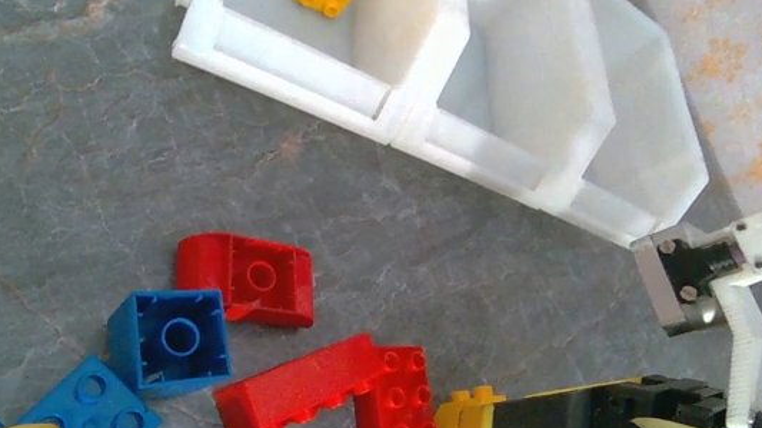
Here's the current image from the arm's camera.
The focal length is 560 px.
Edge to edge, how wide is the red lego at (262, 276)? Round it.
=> 4 centimetres
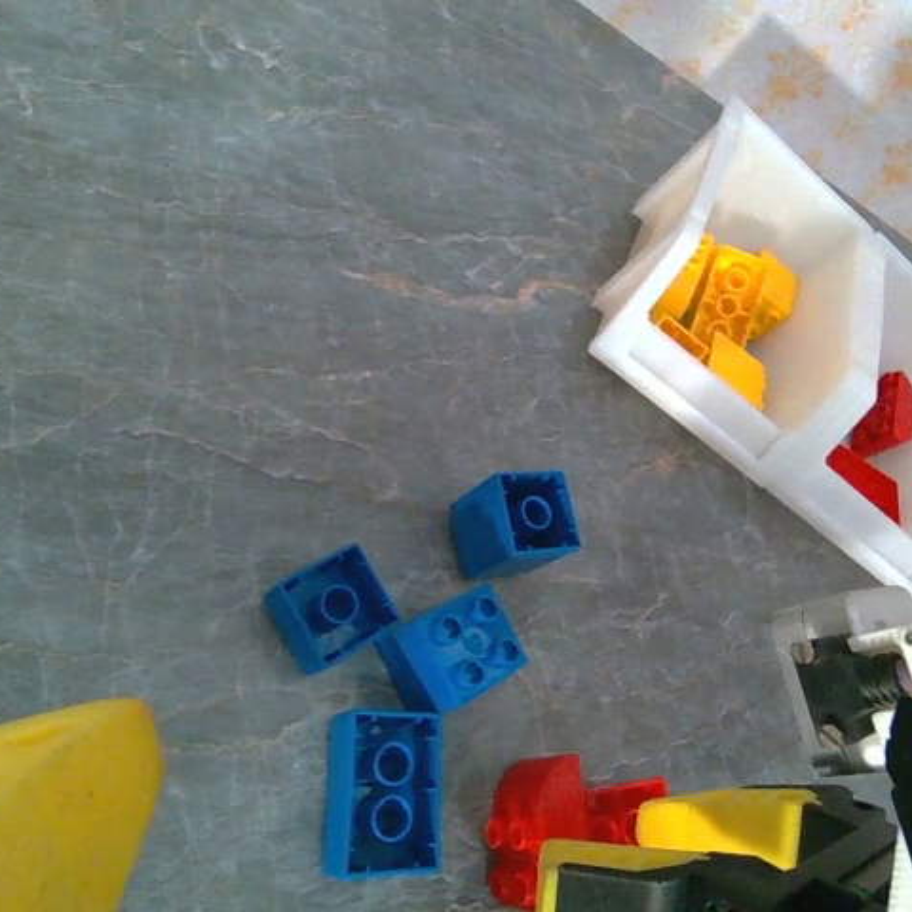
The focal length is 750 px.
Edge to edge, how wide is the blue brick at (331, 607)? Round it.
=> 4 centimetres
